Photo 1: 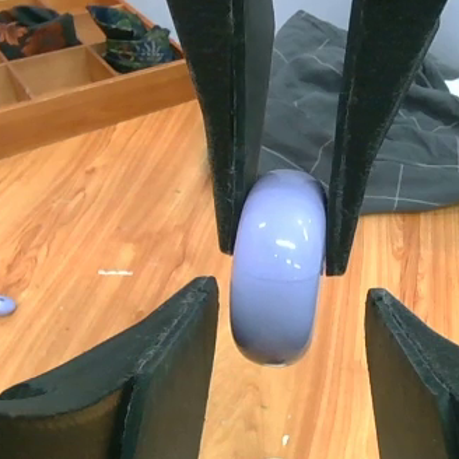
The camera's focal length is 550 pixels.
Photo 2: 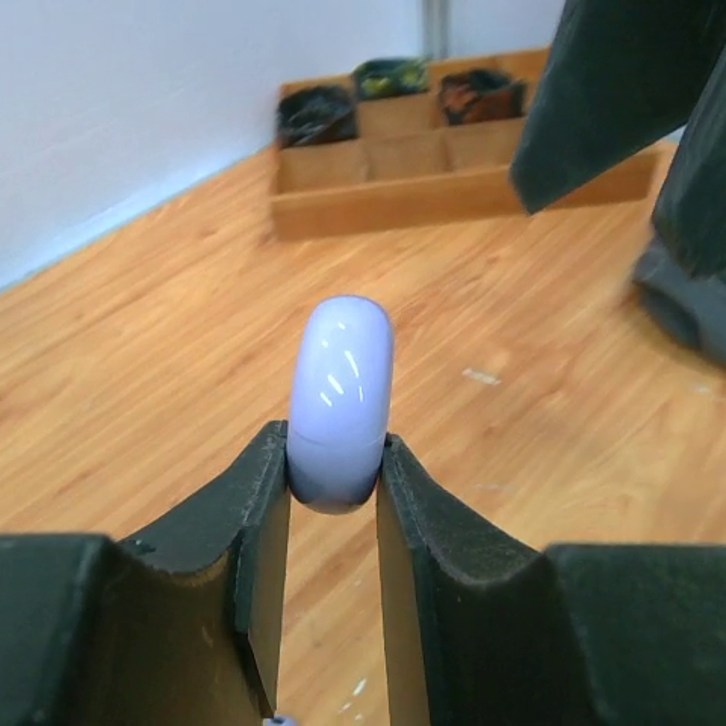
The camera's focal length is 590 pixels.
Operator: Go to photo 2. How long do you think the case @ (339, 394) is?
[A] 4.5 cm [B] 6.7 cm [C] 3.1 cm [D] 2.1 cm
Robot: A
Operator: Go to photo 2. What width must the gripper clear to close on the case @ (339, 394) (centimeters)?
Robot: 2.0 cm
